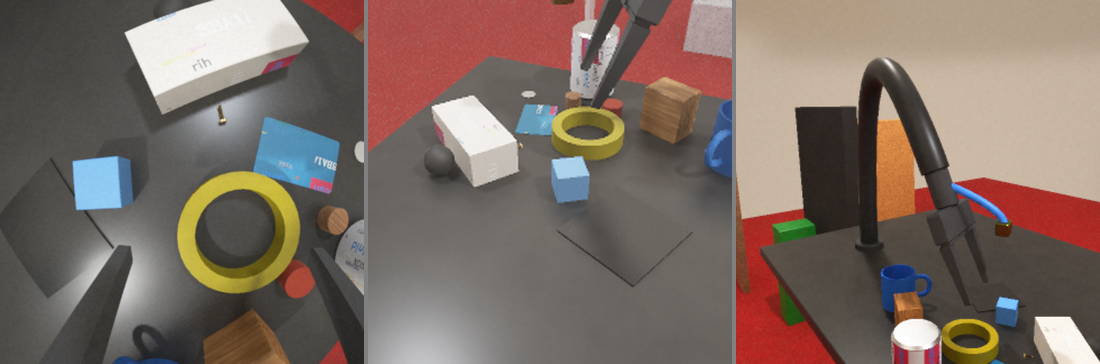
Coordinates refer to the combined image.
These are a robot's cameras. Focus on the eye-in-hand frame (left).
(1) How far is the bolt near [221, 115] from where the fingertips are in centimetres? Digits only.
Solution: 13.2
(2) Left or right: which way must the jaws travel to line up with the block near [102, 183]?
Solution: left
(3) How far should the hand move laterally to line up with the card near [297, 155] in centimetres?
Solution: 7.9 to the right
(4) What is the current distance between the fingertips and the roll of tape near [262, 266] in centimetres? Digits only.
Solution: 10.1
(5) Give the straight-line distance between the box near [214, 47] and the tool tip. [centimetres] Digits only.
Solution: 14.3
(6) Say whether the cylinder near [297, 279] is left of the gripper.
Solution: no
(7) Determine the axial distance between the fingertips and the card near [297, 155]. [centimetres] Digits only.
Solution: 11.4
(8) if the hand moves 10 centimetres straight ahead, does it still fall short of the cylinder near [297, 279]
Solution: no
